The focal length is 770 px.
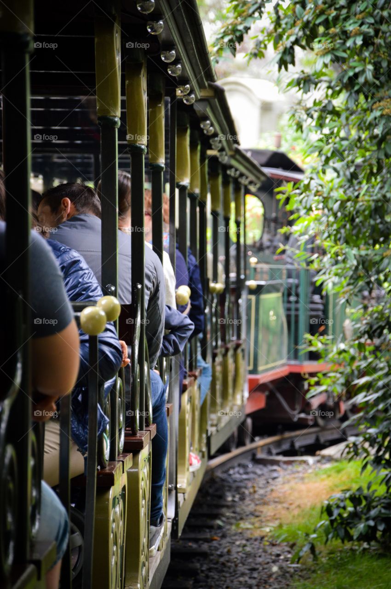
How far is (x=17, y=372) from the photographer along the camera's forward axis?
139 cm

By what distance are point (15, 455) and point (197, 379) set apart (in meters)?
4.10

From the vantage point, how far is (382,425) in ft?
16.7

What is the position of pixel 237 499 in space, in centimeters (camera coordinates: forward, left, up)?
(833, -46, -222)

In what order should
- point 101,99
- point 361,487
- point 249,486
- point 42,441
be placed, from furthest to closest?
point 249,486
point 361,487
point 101,99
point 42,441

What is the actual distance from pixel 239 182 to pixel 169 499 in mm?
4310

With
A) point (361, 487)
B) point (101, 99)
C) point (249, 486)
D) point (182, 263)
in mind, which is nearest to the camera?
point (101, 99)

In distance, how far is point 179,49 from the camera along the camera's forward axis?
3.24 meters

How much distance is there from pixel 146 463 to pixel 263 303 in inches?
275

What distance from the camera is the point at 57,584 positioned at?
1674 millimetres

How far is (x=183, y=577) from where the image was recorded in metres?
5.87

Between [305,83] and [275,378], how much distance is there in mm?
5607

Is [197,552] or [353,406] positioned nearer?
[197,552]

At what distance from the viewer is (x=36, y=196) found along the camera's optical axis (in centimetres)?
357

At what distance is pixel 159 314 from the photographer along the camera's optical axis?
11.2 feet

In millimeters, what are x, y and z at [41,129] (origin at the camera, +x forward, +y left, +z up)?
(5672, 1134, 1215)

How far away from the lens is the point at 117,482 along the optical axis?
247cm

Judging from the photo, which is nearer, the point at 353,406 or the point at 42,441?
the point at 42,441

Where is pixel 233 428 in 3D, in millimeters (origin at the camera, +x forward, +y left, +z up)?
(7523, -371, -1306)

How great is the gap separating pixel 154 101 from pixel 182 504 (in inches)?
93.8

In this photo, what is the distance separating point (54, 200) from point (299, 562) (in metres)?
4.06

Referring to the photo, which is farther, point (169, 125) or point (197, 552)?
point (197, 552)

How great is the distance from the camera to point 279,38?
18.5 ft
